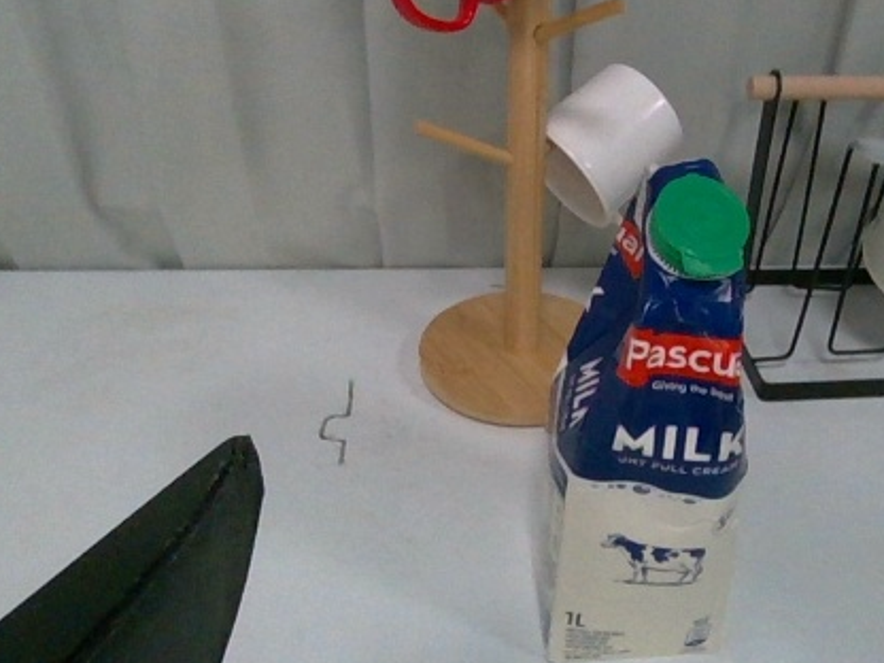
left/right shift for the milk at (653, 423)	4 cm right
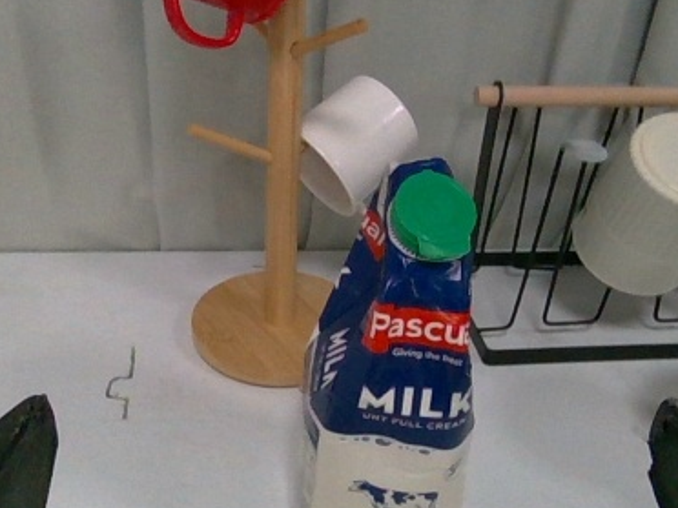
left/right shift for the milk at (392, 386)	4 cm right
